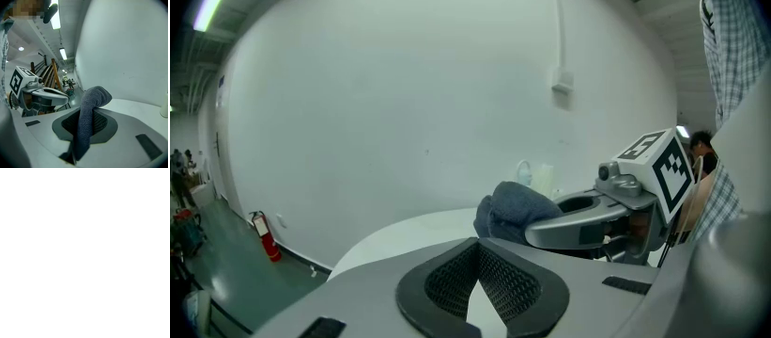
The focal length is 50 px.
In this image, the depth of the cloth @ (x=91, y=98) is roughly 0.10 meters.
The vector from the cloth @ (x=91, y=98) to the spot at (x=79, y=68) has a length of 2.51 meters.
The spot at (x=79, y=68) sits 2.45 meters from the camera.
Of the spot at (x=50, y=64) and the spot at (x=50, y=61), the one farther from the camera is the spot at (x=50, y=61).
The distance between the lens and the spot at (x=57, y=95) is 0.12 meters.
